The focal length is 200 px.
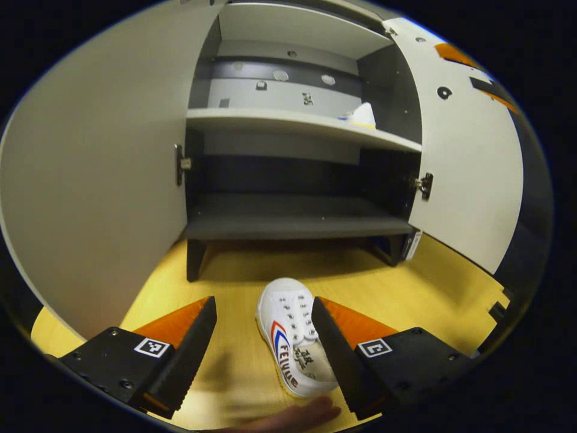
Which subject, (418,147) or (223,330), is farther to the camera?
(418,147)

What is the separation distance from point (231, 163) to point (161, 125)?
13.46 inches

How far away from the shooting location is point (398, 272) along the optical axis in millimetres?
397

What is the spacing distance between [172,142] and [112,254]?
161mm

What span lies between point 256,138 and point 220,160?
4.60 inches

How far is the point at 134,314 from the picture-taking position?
191 millimetres

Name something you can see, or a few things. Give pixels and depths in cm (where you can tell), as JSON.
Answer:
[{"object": "white shoe", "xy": [291, 337]}, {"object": "open shoe cabinet", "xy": [295, 225], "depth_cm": 31.4}, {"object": "yellow floor", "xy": [420, 294]}]

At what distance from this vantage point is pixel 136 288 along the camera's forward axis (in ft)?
0.358

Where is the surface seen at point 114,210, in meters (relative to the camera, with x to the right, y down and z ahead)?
(-0.115, -0.006, 0.089)

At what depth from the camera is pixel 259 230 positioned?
0.933 ft

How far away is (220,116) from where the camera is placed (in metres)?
0.220

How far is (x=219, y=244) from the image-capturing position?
0.446m

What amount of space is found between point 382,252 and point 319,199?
247 millimetres

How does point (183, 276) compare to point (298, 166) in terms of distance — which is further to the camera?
point (298, 166)

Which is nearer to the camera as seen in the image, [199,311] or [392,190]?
[199,311]

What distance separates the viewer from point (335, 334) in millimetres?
91

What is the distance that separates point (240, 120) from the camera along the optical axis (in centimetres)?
25.7

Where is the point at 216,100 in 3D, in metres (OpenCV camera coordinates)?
(-0.186, -0.365, 0.411)
